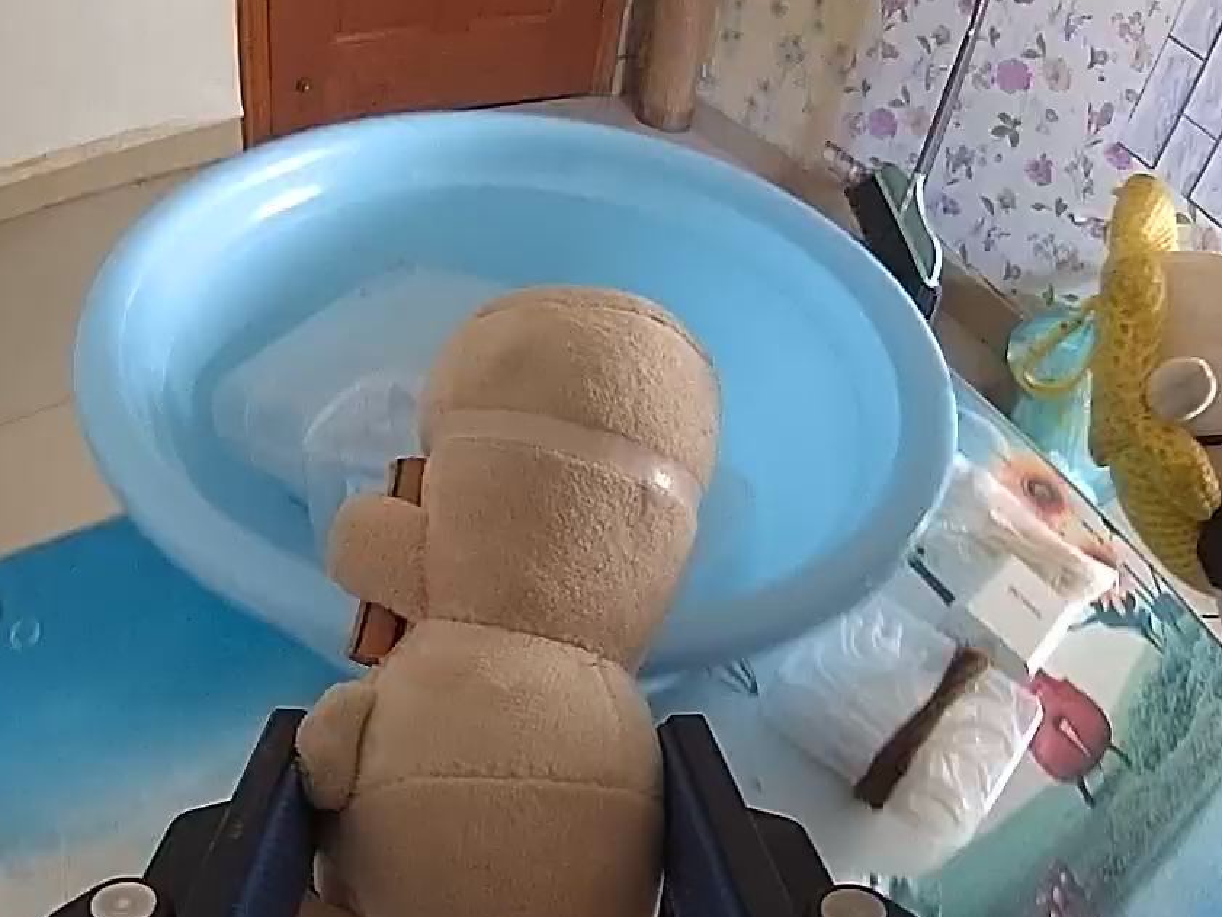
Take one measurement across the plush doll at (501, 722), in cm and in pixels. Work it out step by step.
Actual size: about 4.2 cm
Endpoints: (322, 699), (657, 743)
Apparent size = sqrt((657 - 322)^2 + (743 - 699)^2) = 338 px
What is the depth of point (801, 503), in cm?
27.4
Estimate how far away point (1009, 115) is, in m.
1.200
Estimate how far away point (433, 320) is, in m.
0.307
